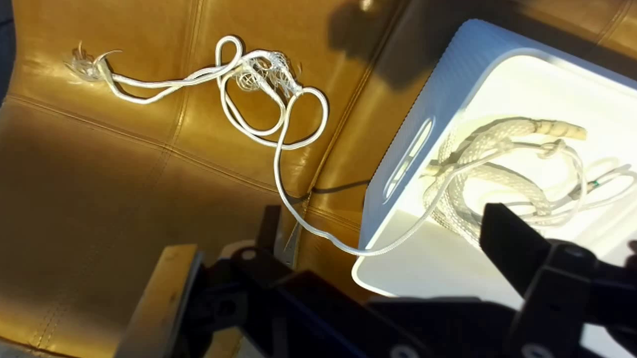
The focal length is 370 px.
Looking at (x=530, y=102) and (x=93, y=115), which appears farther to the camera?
(x=93, y=115)

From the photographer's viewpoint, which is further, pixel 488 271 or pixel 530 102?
pixel 488 271

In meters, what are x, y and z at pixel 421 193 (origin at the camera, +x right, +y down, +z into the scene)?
(0.146, 0.021, 0.521)

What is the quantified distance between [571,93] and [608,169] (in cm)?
12.5

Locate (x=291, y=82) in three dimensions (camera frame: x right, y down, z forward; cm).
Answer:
(-3.4, -12.0, 45.4)

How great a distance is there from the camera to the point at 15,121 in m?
0.468

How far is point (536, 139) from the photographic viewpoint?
0.461m

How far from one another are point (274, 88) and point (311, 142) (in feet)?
0.276

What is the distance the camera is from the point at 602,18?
1.289 ft

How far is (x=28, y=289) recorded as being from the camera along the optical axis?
14.02 inches

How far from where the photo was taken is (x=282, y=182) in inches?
20.18

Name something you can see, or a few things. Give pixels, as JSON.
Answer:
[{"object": "thin white cord", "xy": [368, 252]}]

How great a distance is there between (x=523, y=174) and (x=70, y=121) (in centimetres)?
61.4

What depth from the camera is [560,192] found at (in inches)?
19.46

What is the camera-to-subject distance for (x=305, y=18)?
0.416 metres

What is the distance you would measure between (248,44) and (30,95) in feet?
1.004

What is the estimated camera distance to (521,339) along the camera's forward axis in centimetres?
7.4
